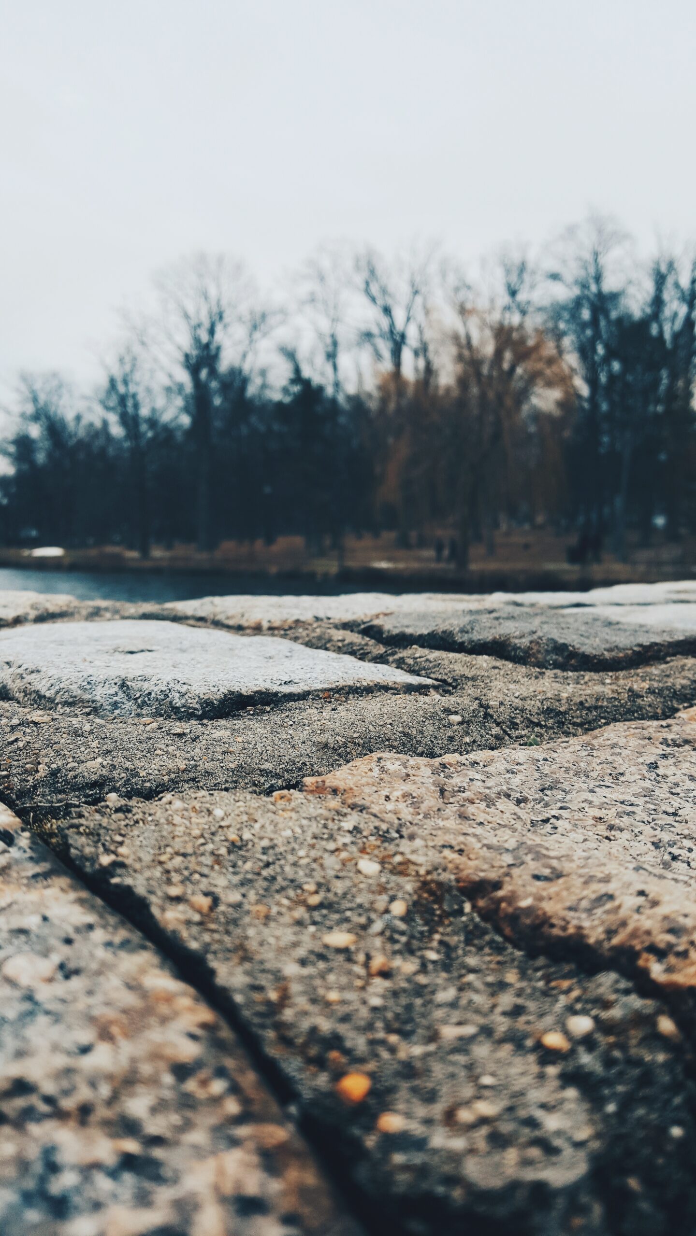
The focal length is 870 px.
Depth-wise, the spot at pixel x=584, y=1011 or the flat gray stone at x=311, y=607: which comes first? the spot at pixel x=584, y=1011
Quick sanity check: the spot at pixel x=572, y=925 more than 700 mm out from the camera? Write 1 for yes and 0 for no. 0
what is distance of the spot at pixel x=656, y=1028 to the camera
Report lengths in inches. 12.4 in
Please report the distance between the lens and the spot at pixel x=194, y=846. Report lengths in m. 0.378 m
